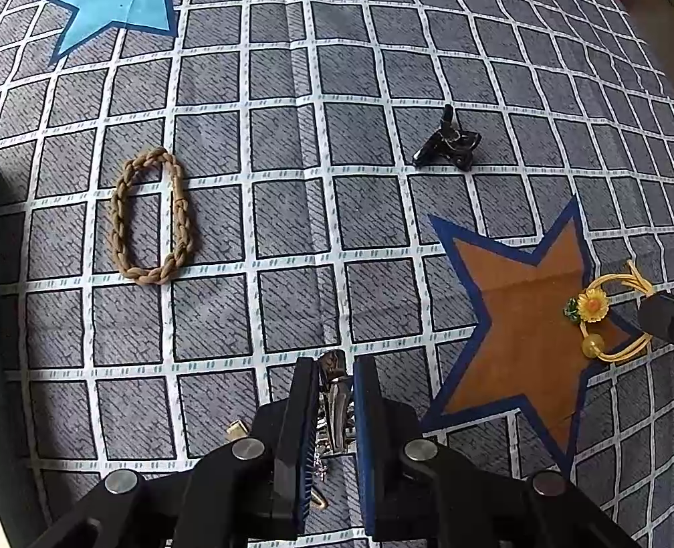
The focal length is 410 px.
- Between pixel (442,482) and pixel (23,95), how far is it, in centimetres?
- around 27.7 cm
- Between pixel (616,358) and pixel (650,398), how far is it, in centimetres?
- around 5.5 cm
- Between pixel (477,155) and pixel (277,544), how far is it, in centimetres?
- around 22.7 cm
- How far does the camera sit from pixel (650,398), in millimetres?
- around 206 mm
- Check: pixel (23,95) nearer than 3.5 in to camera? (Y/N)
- N
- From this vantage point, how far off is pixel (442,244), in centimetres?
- around 20.2 cm
